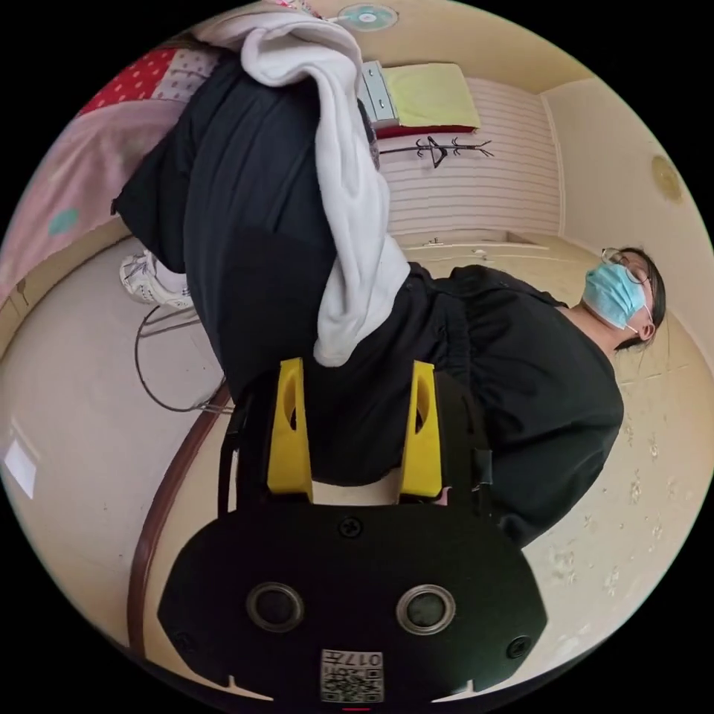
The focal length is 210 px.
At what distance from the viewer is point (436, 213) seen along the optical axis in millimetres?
3695

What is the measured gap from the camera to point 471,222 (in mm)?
3556

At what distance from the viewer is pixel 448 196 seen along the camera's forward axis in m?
3.326

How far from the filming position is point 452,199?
334.6 cm

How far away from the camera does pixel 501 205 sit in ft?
9.956

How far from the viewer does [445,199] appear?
3399 mm

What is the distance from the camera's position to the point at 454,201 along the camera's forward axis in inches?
132.87

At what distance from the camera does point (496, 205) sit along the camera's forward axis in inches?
121.36
